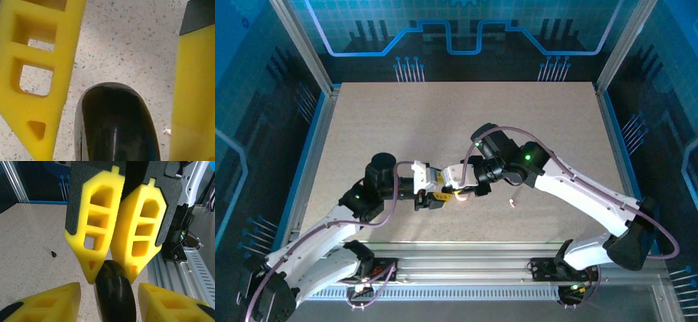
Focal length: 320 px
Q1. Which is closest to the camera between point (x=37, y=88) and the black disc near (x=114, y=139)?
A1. black disc near (x=114, y=139)

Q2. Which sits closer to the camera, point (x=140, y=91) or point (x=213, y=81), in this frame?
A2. point (x=213, y=81)

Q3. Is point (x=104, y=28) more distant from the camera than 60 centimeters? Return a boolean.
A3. False

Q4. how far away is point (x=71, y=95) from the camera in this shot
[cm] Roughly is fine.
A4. 33

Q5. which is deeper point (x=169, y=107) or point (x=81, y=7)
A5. point (x=169, y=107)

